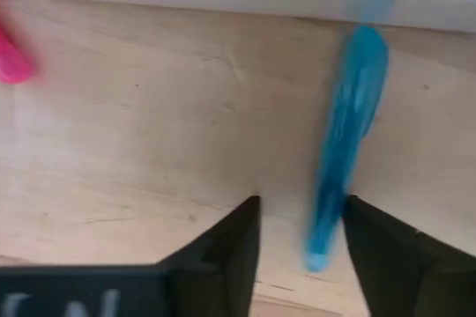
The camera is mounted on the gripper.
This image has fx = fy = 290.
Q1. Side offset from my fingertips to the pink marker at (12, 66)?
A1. For the pink marker at (12, 66): 9.2 cm to the left.

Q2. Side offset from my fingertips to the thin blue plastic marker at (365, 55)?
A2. For the thin blue plastic marker at (365, 55): 1.8 cm to the right.

